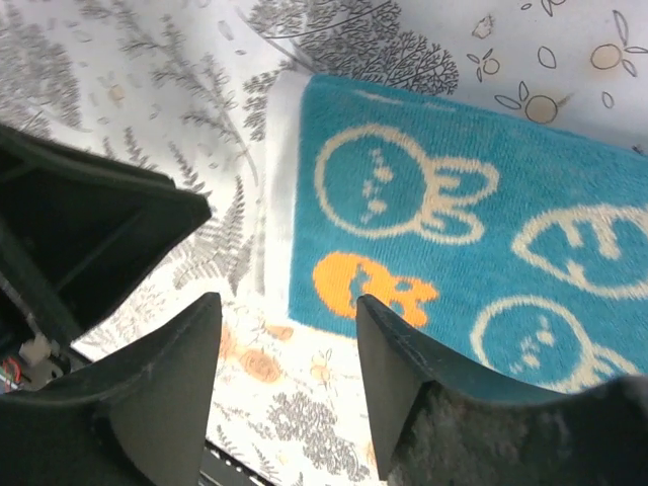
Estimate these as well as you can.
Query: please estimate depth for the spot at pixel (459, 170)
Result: It's roughly 17 centimetres from the lens.
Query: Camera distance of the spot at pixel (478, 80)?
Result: It's about 17 centimetres away.
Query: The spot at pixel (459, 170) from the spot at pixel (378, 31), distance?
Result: Close to 6 centimetres.
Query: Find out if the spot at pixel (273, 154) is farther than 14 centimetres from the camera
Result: Yep.
